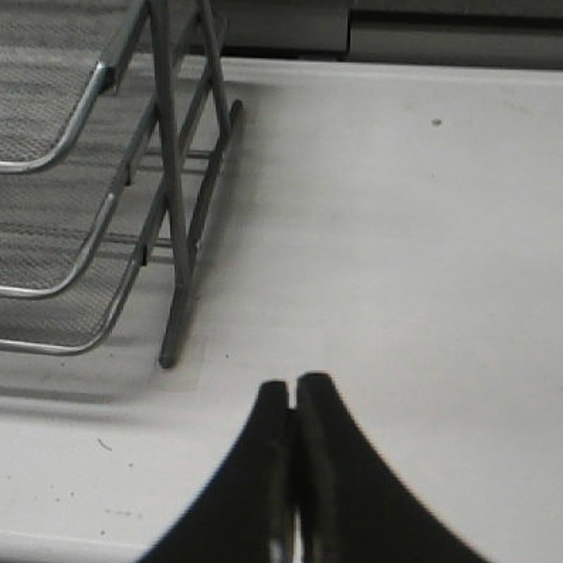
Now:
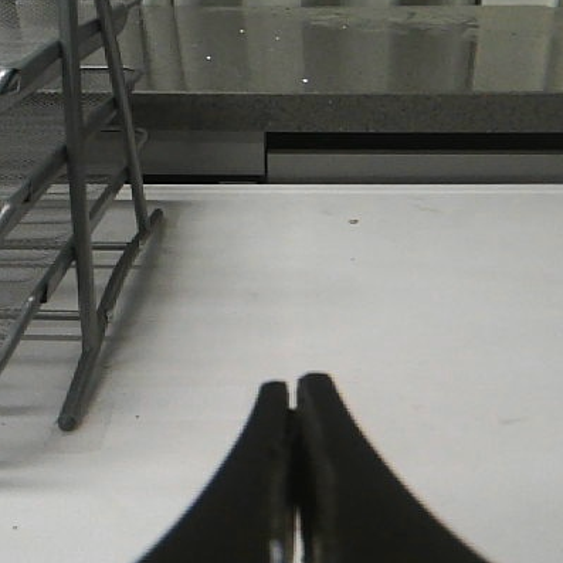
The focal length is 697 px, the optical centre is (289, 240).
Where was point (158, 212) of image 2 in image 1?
[237, 104]
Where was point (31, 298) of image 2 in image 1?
[133, 262]
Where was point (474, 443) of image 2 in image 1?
[535, 409]
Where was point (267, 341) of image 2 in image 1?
[345, 275]
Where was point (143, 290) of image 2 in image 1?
[226, 203]
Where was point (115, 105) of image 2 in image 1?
[199, 20]
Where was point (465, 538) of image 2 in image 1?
[517, 509]
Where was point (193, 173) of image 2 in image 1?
[271, 49]
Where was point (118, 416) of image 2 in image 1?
[210, 354]
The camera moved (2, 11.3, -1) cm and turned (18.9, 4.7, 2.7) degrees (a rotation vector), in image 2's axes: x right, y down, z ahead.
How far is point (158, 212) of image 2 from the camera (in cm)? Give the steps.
In image 1: (237, 104)
Lens distortion: small
Corrected for the turn = (237, 104) rotated by (-18.9, -4.7, -2.7) degrees = (178, 340)
Parallax in y = 340 - 212 = 128 px
Pixels from centre = 340 - 240 = 100 px
Depth = (focal length * move down - pixels from centre * move ahead) / parallax = (697 * 11.3 - 100 * (-1)) / 128 = (7876.1 - (-100)) / 128 = 7976.1 / 128 = 62.3 cm
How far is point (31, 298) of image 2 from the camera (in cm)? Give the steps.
In image 1: (133, 262)
Lens distortion: small
Corrected for the turn = (133, 262) rotated by (-18.9, -4.7, -2.7) degrees = (65, 517)
Parallax in y = 517 - 298 = 219 px
Pixels from centre = 517 - 240 = 277 px
Depth = (focal length * move down - pixels from centre * move ahead) / parallax = (697 * 11.3 - 277 * (-1)) / 219 = (7876.1 - (-277)) / 219 = 8153.1 / 219 = 37.2 cm
